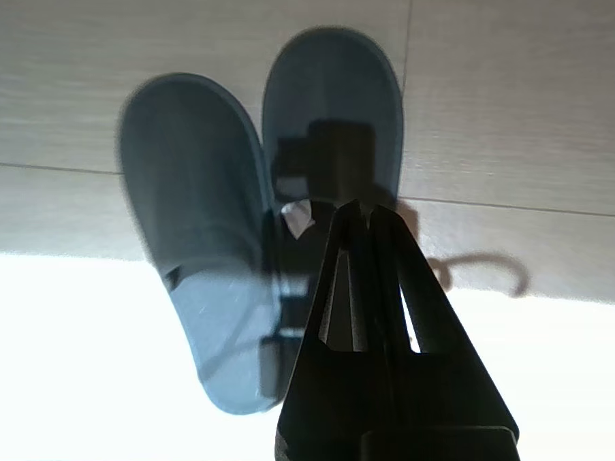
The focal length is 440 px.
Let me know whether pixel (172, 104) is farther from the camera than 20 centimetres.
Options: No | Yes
Yes
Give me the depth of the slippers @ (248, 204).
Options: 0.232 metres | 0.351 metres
0.351 metres
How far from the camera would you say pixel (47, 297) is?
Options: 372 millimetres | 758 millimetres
372 millimetres
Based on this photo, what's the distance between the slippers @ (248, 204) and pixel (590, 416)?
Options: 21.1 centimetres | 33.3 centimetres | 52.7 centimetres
33.3 centimetres
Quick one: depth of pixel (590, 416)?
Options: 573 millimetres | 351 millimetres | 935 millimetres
351 millimetres
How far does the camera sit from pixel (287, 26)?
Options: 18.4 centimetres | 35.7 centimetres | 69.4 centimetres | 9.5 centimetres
35.7 centimetres
